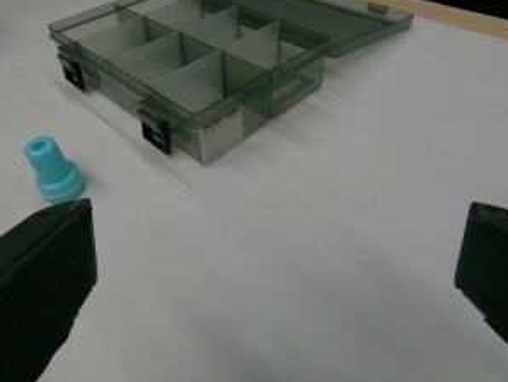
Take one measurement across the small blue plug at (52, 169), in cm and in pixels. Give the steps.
Actual size ≈ 2.0 cm
Opposite edges: (36, 178), (68, 162)
Size in pixels = √((68 - 36)² + (178 - 162)²) = 36 px
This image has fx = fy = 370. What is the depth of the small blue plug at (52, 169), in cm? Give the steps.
Depth = focal length × actual size / size in pixels = 370 × 2.0 / 36 = 20.6 cm
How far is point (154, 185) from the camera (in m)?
0.232
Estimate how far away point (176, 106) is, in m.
0.214
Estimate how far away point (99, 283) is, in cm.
18.7
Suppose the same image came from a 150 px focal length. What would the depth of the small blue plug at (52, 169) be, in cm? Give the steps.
Depth = focal length × actual size / size in pixels = 150 × 2.0 / 36 = 8.3 cm
